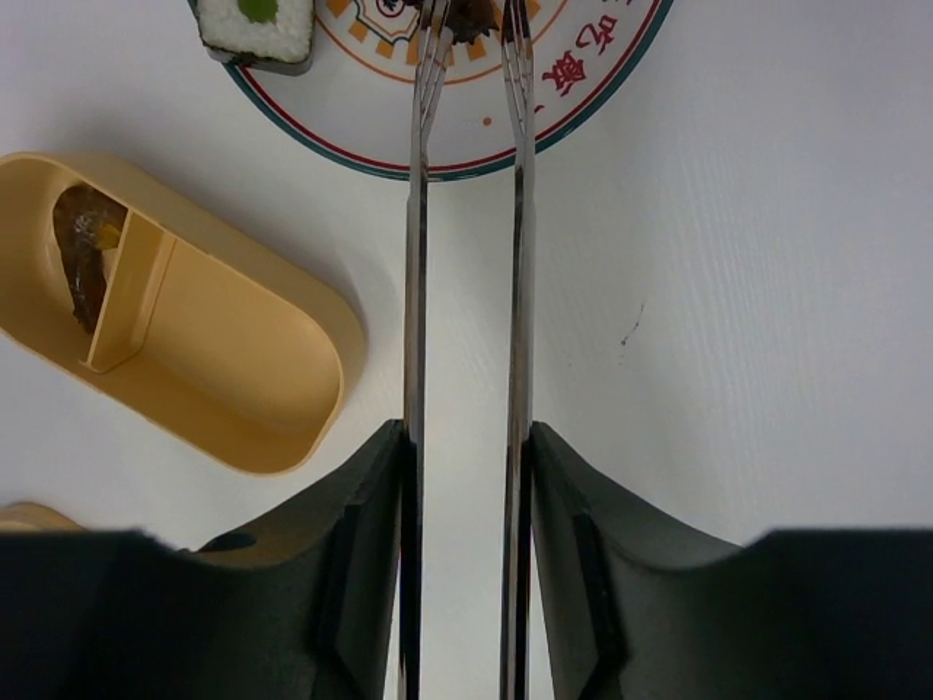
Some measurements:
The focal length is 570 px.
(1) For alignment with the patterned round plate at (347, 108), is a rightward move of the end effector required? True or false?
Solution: false
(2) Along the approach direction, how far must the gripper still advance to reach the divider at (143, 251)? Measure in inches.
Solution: Around 5.4 inches to go.
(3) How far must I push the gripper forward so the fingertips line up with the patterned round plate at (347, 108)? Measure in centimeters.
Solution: Something like 15.9 centimeters.
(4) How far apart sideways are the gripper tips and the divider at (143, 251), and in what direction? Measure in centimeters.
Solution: About 16.0 centimeters left, I think.
